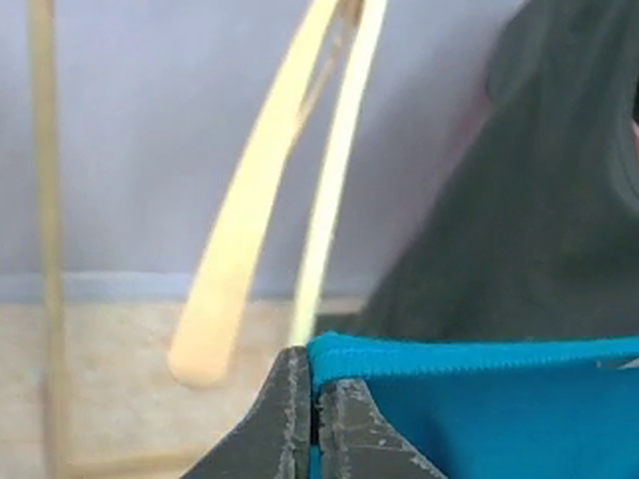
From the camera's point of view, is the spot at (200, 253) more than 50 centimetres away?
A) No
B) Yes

B

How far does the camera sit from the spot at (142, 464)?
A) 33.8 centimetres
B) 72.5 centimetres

B

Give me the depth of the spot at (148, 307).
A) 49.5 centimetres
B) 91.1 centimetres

B

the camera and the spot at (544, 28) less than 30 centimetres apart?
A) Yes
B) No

B

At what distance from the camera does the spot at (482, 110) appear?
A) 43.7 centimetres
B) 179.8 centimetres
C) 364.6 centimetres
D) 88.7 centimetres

D

